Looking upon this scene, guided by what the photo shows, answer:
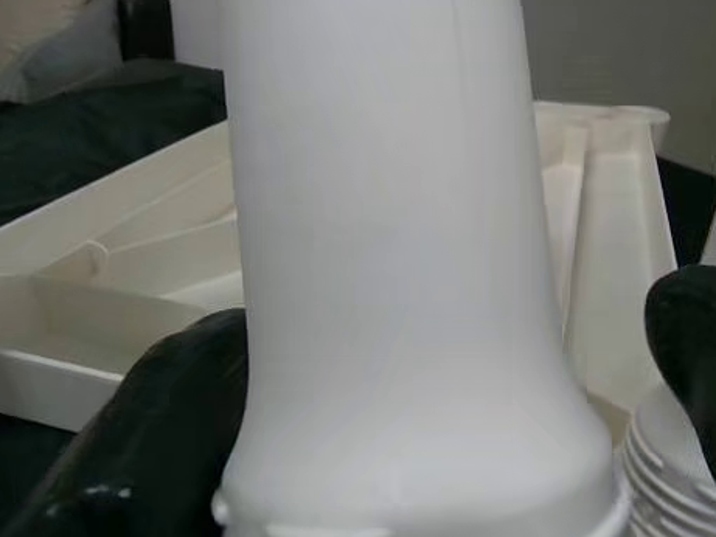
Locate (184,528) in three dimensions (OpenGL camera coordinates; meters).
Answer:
(-0.017, -0.026, -0.063)

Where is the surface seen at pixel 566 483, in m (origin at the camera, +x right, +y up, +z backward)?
(0.021, -0.022, -0.062)

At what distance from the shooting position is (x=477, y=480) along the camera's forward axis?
0.061 meters

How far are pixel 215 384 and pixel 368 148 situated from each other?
0.031 metres

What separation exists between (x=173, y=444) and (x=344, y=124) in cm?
3.7

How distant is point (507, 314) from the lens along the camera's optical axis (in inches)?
2.66

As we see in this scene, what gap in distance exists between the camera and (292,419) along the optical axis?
0.066 metres

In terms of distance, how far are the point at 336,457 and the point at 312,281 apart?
0.018m

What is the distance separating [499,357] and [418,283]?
0.040 feet

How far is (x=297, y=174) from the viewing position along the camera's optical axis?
0.065 m

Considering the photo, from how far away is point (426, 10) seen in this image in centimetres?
6.4

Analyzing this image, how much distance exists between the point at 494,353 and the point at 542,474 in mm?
13

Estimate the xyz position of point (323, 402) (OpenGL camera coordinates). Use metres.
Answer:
(-0.003, -0.014, -0.065)

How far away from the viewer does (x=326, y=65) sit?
0.064 metres

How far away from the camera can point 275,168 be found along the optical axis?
0.066 metres

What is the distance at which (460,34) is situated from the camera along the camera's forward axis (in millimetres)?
66

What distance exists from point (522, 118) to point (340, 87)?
0.022 meters

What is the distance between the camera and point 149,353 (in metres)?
0.078
